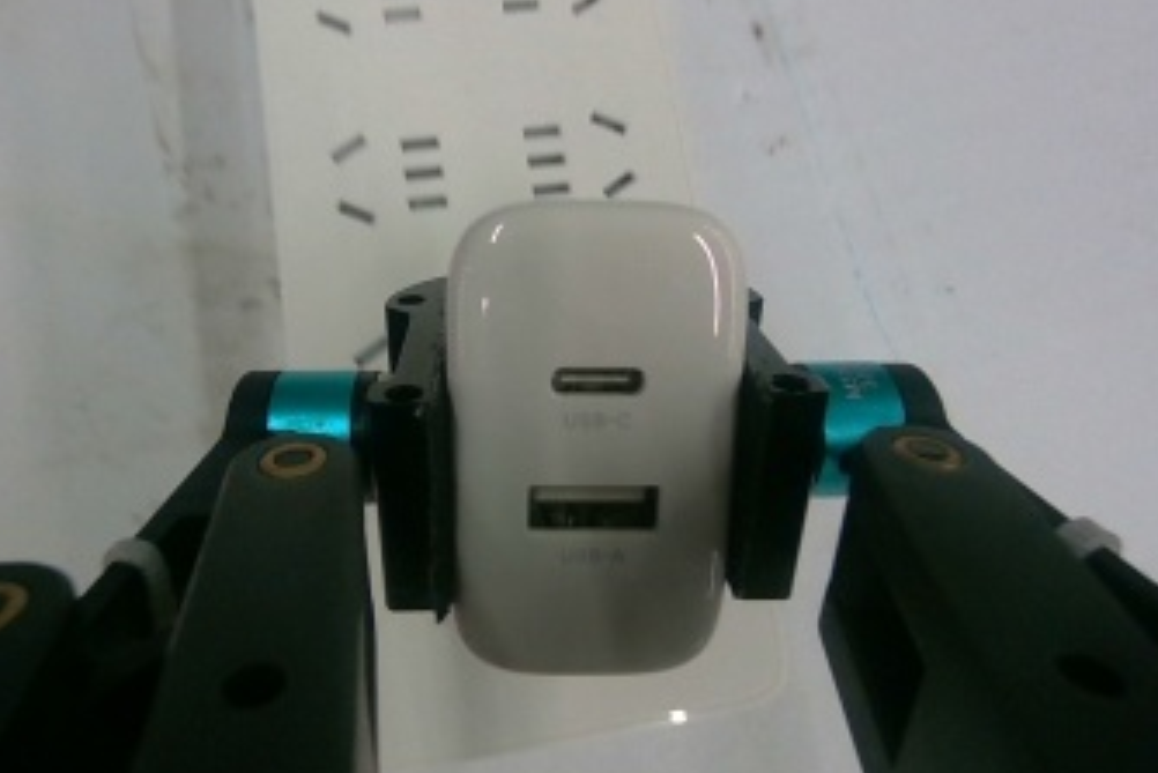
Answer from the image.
**Question:** Could you tell me whether the white UGREEN charger plug would fit into a gap 81 mm wide? True or false?
**Answer:** true

**Question:** The white UGREEN charger plug length (millimetres)?
**Answer:** 59 mm

